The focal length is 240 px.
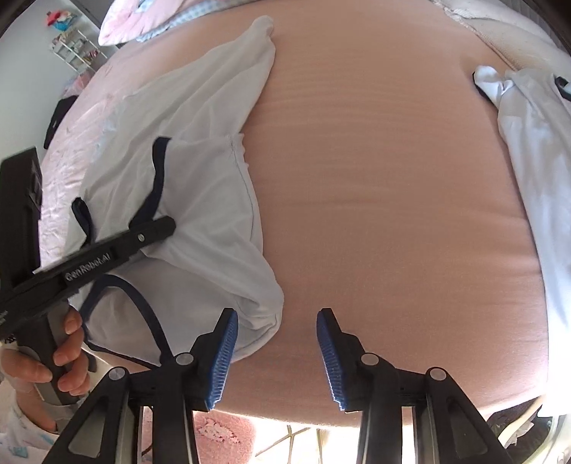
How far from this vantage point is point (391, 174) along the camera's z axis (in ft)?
0.57

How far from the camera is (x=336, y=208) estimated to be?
0.578 ft

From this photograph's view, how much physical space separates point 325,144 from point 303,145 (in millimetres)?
20

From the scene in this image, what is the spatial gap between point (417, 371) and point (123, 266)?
0.27 m

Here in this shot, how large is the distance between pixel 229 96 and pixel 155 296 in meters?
0.22

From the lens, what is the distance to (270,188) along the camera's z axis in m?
0.20

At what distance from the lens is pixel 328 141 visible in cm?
19.8

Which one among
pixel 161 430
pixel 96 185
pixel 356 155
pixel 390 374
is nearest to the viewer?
pixel 161 430

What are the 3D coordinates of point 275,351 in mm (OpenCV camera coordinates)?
(-7, 86, 153)

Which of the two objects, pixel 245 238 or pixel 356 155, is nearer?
pixel 245 238

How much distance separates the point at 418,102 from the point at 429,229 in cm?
14.4

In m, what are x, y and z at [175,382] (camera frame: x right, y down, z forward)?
(-0.036, 0.049, 0.060)

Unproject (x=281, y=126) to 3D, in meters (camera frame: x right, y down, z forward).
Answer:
(-0.003, -0.106, 0.219)

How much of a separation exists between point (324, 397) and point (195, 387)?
0.11 meters

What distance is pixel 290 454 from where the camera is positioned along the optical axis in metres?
0.31

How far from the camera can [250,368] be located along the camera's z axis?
153 millimetres

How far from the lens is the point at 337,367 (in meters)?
0.08

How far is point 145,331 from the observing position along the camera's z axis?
0.18 meters

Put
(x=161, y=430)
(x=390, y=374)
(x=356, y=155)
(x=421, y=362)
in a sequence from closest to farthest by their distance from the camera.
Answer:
1. (x=161, y=430)
2. (x=390, y=374)
3. (x=421, y=362)
4. (x=356, y=155)

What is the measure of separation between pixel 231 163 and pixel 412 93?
206 millimetres

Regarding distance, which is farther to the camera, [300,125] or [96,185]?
[96,185]

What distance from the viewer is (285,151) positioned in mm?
206

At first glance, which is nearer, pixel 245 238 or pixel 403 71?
pixel 245 238
